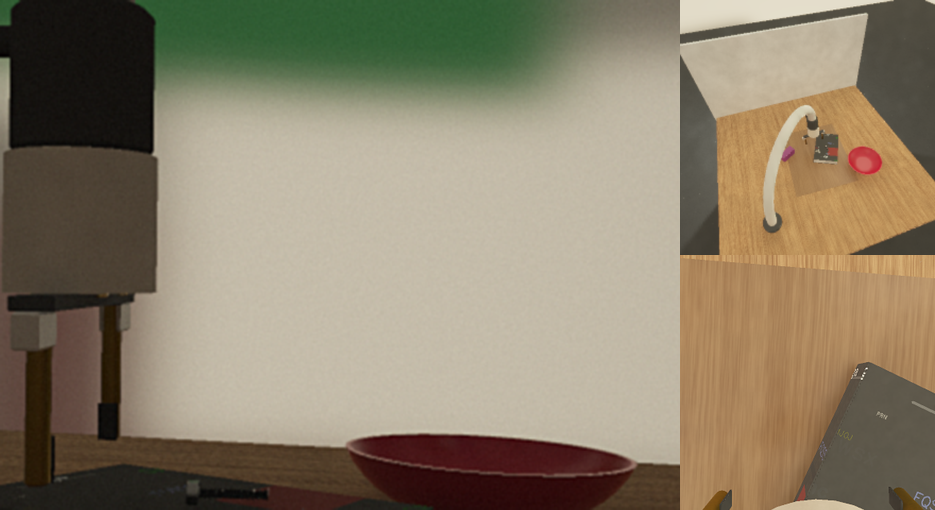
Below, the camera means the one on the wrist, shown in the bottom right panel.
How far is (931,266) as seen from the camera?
20.1 centimetres

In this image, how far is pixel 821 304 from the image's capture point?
0.640ft

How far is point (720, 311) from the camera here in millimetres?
190

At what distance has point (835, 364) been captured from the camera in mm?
197

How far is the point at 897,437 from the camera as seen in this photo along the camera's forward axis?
0.171m
